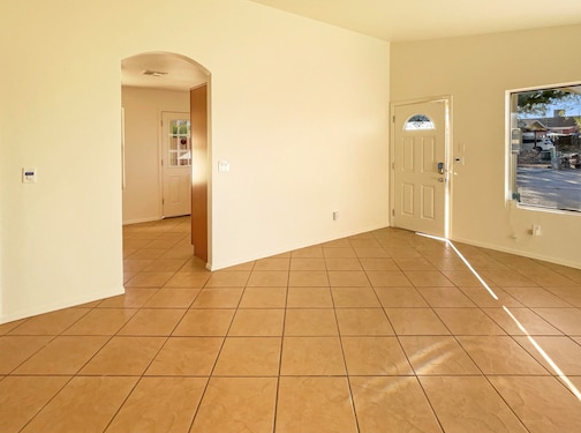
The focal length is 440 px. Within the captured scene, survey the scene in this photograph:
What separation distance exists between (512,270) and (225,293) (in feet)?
10.6

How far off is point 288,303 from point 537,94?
4.16m

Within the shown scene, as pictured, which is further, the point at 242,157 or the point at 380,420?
the point at 242,157

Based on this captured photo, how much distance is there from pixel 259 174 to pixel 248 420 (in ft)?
11.7

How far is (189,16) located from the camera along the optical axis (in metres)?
4.50

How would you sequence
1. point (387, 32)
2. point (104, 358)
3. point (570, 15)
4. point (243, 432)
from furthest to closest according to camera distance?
point (387, 32)
point (570, 15)
point (104, 358)
point (243, 432)

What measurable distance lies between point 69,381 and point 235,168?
305cm

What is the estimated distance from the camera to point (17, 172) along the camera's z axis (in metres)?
3.42

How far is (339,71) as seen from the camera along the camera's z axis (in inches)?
248

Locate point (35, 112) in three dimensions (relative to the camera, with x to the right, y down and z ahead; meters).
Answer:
(-2.01, -0.81, 3.47)

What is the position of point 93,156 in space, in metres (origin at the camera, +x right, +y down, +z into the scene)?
(-1.72, -0.52, 3.85)

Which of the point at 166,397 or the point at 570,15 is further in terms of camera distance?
the point at 570,15

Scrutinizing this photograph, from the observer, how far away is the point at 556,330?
3262 millimetres

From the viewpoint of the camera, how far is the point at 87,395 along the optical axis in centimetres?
235

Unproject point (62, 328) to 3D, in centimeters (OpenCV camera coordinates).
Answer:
(-175, 86, 330)

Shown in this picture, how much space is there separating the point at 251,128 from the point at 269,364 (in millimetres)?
3178

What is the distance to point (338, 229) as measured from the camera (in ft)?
21.5

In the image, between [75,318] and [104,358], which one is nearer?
[104,358]

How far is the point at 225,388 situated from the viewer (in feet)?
7.95

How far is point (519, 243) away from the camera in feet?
18.7

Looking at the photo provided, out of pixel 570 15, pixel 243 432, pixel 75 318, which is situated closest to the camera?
pixel 243 432

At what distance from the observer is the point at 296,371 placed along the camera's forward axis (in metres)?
2.63

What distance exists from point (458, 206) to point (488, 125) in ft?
3.82
